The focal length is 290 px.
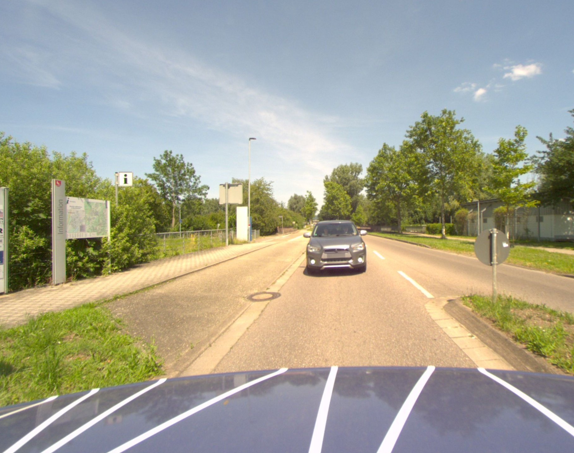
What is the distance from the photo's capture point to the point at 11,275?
707 cm

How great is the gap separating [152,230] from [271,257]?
500 cm

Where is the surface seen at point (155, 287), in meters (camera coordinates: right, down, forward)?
(-3.18, 1.51, 7.84)

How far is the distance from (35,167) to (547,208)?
102 feet

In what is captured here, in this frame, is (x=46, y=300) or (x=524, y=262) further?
(x=524, y=262)

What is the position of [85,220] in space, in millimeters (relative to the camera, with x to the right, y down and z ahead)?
(-4961, -165, 8268)

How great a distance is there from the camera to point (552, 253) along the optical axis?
13658 millimetres

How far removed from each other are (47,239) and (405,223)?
59.3m

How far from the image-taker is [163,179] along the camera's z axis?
4990 centimetres

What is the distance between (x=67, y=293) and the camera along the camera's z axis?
7.35 metres

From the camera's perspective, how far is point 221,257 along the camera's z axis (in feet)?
44.4

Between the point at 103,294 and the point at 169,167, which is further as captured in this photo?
the point at 169,167

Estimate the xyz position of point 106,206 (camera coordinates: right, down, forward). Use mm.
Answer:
(-4829, -539, 8858)

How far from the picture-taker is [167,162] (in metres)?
50.7

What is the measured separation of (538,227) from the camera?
22.3 metres

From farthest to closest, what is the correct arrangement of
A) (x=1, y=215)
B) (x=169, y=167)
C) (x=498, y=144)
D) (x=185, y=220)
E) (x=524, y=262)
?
(x=185, y=220), (x=169, y=167), (x=498, y=144), (x=524, y=262), (x=1, y=215)

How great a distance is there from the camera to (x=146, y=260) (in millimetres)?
11583

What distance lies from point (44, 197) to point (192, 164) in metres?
44.2

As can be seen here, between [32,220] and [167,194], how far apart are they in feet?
149

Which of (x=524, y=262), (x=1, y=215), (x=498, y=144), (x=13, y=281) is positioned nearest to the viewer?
(x=1, y=215)

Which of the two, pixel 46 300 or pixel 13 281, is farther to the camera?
pixel 13 281

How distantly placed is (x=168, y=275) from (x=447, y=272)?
27.9ft

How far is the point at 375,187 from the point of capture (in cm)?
3862
